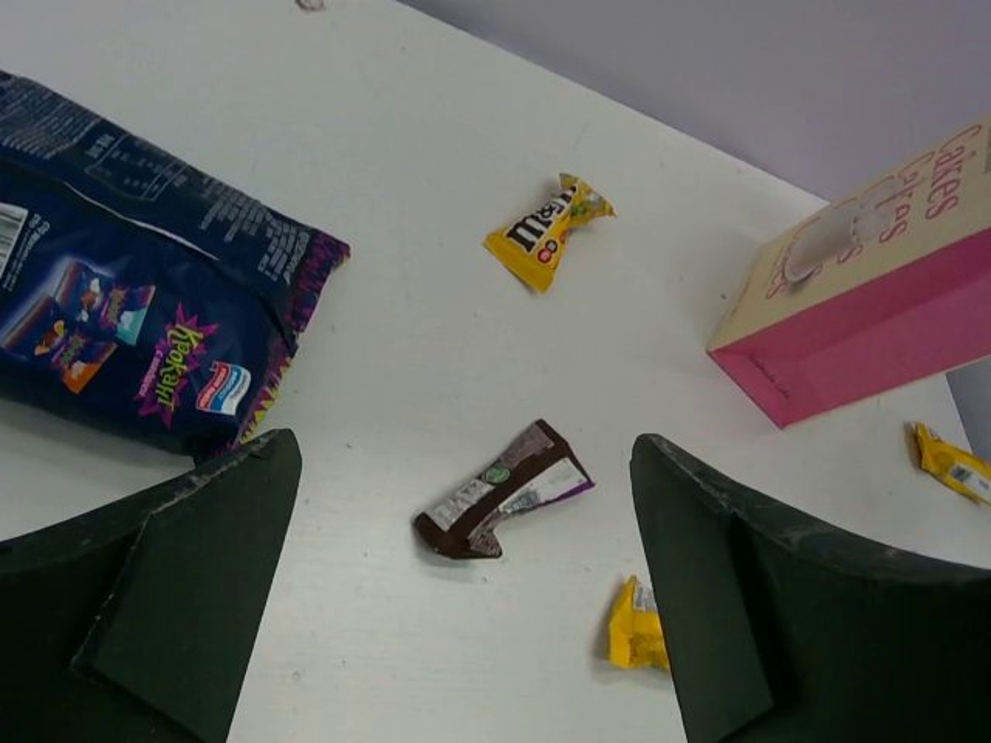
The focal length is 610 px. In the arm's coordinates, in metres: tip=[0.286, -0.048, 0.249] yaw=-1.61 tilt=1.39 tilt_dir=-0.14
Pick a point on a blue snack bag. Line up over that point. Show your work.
Blue snack bag: pixel (160, 293)
Spot straight below the gripper: (277, 579)
Error right in the picture ≈ -0.088 m
Error up in the picture ≈ 0.119 m
Picture right, in the arm's axes = (cos(yaw), sin(yaw)) = (cos(-1.61), sin(-1.61)) = (-0.039, -0.999)
Picture up, in the arm's axes = (-sin(yaw), cos(yaw)) = (0.999, -0.039)
Move = error right × picture right + error up × picture up = -0.088 × (-0.039, -0.999) + 0.119 × (0.999, -0.039) = (0.122, 0.083) m
New position = tip + move = (0.286, -0.048) + (0.122, 0.083) = (0.408, 0.035) m
Length of the move = √(0.122² + 0.083²) = 0.148 m
Lined up before the move (within 0.02 m)? 0.148 ≥ 0.02, so no
